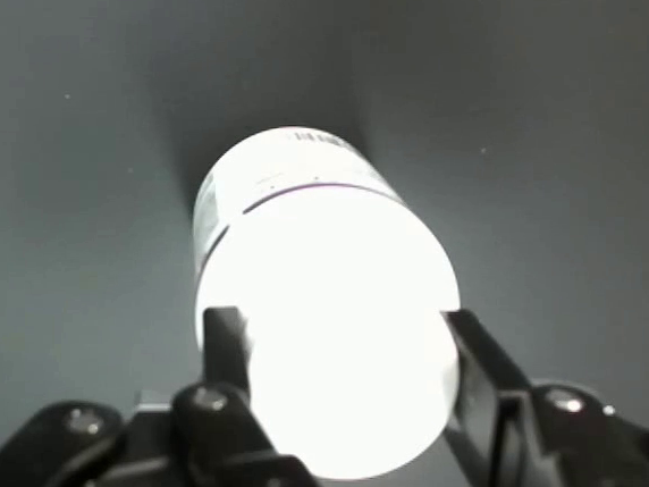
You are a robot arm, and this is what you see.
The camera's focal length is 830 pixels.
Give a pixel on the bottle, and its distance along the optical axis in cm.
(325,263), 15.6 cm
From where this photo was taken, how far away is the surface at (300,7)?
24.1 cm
